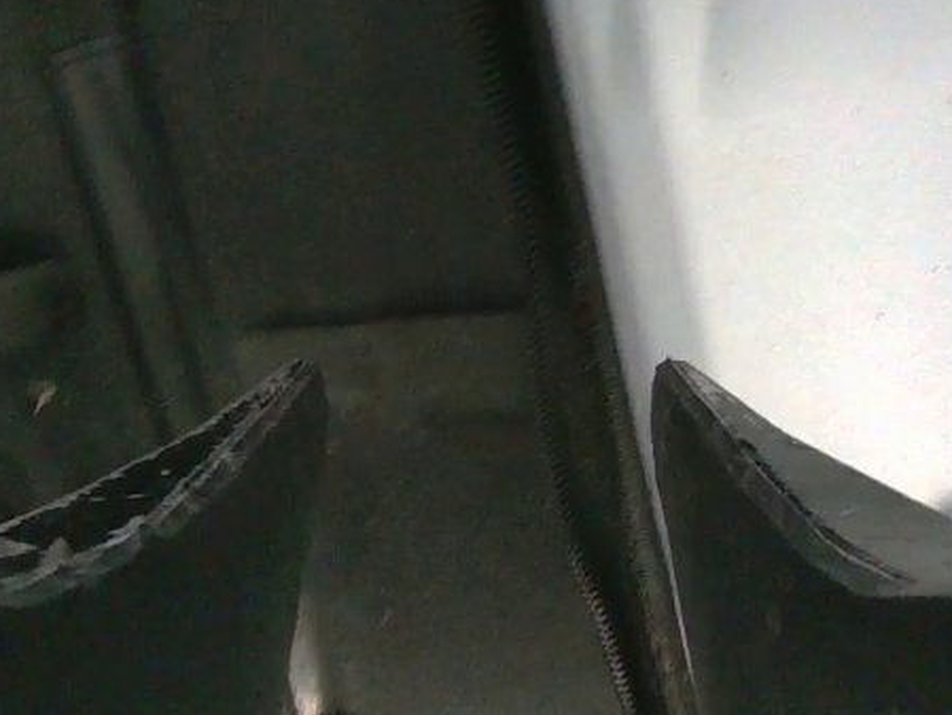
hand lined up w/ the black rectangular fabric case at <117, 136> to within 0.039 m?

Nope.

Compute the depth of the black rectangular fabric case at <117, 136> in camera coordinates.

0.199 m.

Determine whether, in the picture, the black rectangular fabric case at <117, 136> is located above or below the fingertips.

Above.

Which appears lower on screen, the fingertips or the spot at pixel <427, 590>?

The spot at pixel <427, 590>.

